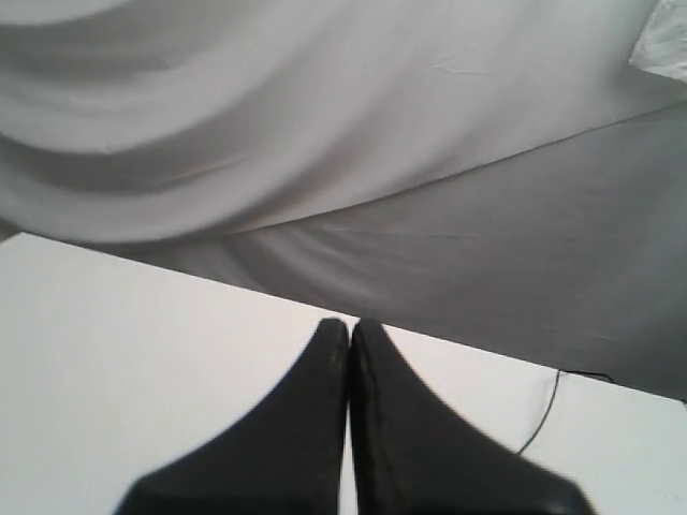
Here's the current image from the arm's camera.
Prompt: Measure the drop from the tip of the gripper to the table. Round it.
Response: The fingertips are 40 centimetres off the table.

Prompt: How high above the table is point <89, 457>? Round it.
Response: Point <89, 457> is 0 centimetres above the table.

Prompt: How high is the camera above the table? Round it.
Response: The lens's height over the table is 49 centimetres.

